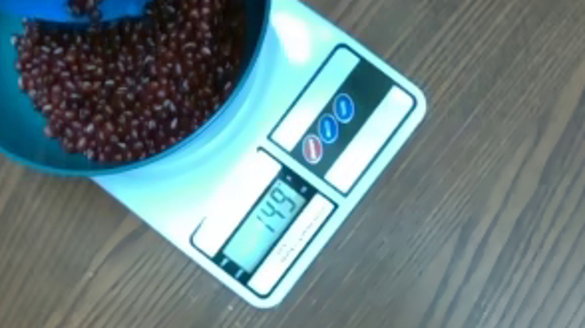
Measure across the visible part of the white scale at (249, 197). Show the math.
Actual span ≈ 15.2 cm
Edges: (182, 248), (349, 36)
Apparent span = √((349 − 182)² + (248 − 36)²) = 270 px
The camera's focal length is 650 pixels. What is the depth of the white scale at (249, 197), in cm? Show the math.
Distance from the camera = focal length × actual span ÷ apparent span = 650 × 15.2 ÷ 270 = 36.6 cm
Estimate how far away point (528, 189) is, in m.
0.36
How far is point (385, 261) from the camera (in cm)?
36.9
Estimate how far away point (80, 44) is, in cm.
34.8
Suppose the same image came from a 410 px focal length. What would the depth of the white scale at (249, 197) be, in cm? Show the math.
Distance from the camera = focal length × actual span ÷ apparent span = 410 × 15.2 ÷ 270 = 23.1 cm
